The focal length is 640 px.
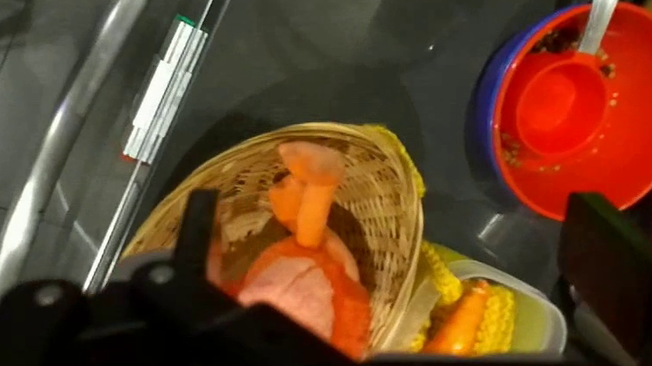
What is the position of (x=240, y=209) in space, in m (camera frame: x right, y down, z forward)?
(-0.053, 0.016, 0.393)

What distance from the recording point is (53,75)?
119.0 cm

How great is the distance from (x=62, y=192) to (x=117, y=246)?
89mm

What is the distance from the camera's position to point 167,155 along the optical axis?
381 mm

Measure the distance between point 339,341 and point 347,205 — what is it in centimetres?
9.1

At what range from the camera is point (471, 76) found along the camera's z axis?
1.441 ft

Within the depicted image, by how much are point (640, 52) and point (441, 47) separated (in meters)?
0.130

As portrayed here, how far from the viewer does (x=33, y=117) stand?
1.200 meters

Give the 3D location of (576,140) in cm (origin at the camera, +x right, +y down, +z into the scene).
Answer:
(17.0, -2.9, 44.8)

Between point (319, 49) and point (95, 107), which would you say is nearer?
point (319, 49)

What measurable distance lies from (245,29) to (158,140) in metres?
0.088

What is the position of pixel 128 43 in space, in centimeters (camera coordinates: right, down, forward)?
(-14.0, -9.8, 43.6)

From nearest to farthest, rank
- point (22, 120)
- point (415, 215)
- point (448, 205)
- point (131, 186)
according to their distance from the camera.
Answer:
point (415, 215), point (131, 186), point (448, 205), point (22, 120)

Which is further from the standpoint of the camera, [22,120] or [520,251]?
[22,120]

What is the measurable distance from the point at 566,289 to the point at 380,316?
0.206 metres

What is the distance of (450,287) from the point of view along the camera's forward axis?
380 mm

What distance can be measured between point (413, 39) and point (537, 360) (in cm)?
33.6

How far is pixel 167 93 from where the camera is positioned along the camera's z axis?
392 mm

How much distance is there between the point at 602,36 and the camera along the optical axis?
402 millimetres

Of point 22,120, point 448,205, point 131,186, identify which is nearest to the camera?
point 131,186

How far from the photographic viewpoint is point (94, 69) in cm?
42.4

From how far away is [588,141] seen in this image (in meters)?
0.450

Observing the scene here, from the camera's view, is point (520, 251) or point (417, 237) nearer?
point (417, 237)
